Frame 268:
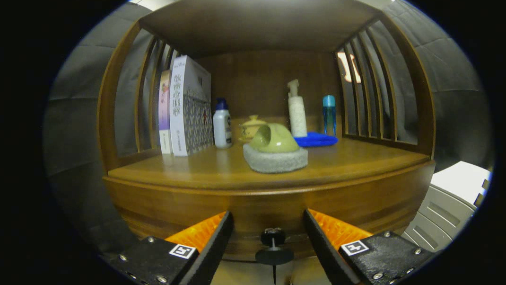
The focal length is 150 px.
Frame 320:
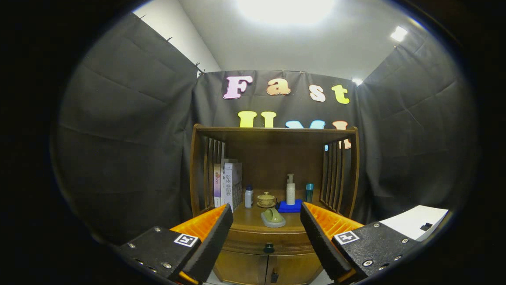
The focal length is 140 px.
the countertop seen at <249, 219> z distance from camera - 48 cm
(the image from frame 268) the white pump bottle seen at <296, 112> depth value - 39 cm
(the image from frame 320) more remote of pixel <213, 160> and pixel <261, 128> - pixel <213, 160>
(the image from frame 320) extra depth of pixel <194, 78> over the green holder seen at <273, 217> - 99 cm
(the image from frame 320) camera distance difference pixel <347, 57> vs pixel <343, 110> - 52 cm
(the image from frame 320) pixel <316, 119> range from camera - 117 cm
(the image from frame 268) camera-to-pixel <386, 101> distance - 24 cm
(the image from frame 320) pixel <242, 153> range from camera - 78 cm
